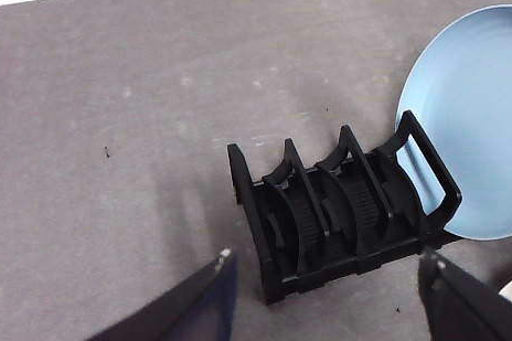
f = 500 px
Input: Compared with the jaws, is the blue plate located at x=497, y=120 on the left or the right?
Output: Right!
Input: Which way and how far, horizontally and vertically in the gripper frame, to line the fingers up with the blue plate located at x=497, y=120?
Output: Move 15.0cm right and 5.0cm down.
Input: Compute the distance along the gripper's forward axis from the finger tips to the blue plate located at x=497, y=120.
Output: About 33.4cm along the axis.
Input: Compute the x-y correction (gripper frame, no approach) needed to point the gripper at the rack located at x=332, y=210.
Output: You'd move 0.2cm right and 13.6cm down.
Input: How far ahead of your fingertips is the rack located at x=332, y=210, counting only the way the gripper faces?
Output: I'd say 32.6cm.
